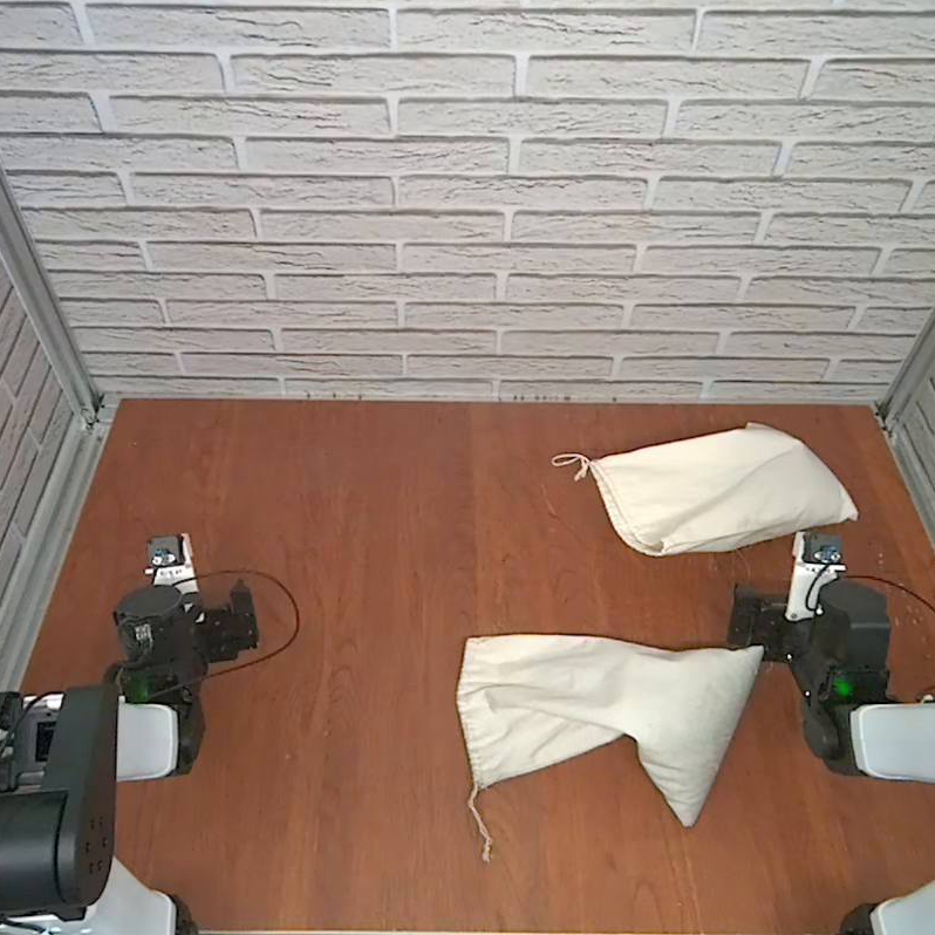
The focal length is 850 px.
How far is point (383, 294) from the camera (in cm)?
112.5
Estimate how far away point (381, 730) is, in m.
0.92
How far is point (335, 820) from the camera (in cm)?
85.7
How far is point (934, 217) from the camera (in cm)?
103.4
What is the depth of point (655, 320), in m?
1.16
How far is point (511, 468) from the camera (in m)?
1.16
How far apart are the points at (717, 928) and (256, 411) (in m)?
0.86
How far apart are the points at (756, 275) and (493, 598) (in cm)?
54.2
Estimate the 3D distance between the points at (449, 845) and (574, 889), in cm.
12.8
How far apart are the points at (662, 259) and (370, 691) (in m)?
0.65
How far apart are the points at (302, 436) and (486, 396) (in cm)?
27.8
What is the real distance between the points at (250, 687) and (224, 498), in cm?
27.6
